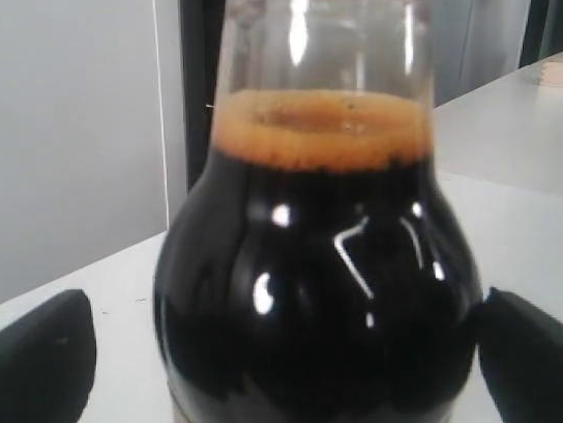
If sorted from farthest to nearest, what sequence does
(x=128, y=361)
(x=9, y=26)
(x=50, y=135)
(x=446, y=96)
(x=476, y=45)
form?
(x=476, y=45), (x=446, y=96), (x=50, y=135), (x=9, y=26), (x=128, y=361)

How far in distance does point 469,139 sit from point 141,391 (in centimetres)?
66.7

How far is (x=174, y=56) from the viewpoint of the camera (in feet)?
2.84

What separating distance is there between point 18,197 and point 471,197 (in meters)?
0.62

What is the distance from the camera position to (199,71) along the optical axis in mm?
915

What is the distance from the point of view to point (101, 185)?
83.9 cm

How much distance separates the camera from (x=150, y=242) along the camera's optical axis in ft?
1.46

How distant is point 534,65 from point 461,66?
0.24 meters

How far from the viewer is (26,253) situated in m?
0.78

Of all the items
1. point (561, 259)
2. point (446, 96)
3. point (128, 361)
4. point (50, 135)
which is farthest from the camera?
point (446, 96)

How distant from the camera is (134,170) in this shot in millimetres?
878

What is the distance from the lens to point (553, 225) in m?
0.49

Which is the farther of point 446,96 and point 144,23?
point 446,96

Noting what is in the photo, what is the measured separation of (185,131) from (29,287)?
1.206 feet

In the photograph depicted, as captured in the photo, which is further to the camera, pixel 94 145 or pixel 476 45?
pixel 476 45

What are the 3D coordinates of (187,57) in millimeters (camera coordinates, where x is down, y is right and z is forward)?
(-271, -165, 891)

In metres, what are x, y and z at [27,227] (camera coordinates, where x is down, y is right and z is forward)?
(0.023, -0.379, 0.769)

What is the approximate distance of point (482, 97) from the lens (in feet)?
3.73

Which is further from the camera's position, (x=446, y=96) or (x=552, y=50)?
(x=552, y=50)

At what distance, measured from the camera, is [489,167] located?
669mm

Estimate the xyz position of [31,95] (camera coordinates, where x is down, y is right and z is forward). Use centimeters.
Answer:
(-16.1, -34.8, 71.0)

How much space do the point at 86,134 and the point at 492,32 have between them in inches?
81.16

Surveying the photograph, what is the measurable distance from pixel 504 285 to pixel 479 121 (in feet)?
1.97
